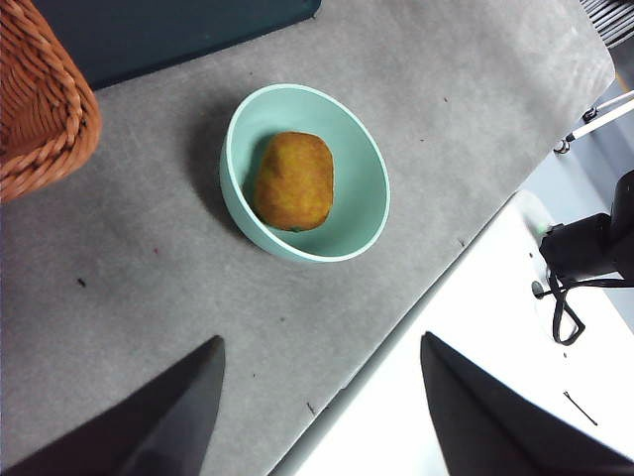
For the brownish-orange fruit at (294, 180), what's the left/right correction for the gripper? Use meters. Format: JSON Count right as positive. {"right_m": -0.020}
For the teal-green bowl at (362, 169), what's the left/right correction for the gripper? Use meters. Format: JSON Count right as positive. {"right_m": 0.027}
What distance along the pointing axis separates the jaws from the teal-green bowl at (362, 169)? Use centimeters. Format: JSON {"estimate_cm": 22.6}
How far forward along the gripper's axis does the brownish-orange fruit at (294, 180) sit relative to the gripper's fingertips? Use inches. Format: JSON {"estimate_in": 7.1}
